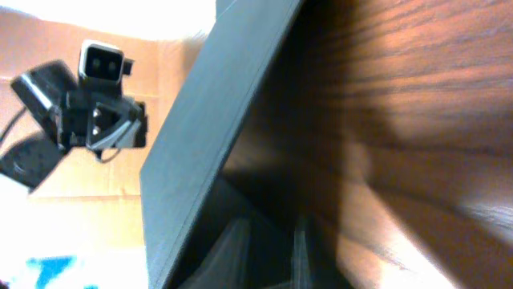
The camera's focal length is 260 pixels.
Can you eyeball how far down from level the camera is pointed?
25°.
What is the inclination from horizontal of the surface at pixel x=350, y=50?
0°.
